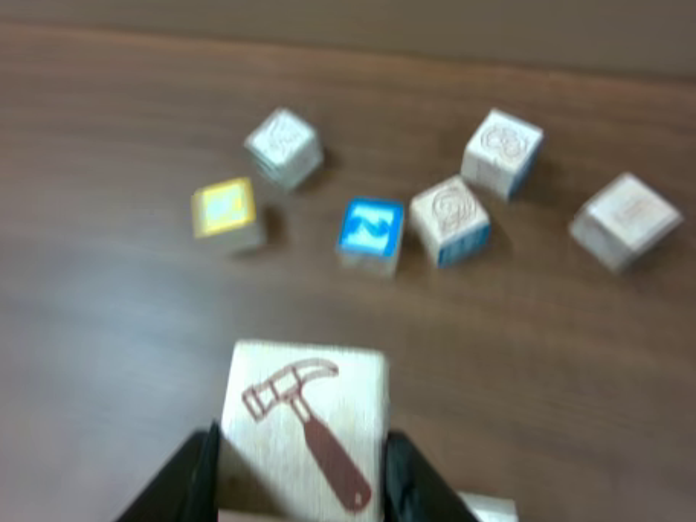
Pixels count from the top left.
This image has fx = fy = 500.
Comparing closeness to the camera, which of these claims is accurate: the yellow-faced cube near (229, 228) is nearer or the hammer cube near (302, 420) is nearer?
The hammer cube is nearer.
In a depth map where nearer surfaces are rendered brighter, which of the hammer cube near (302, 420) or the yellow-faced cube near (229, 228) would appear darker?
The yellow-faced cube.
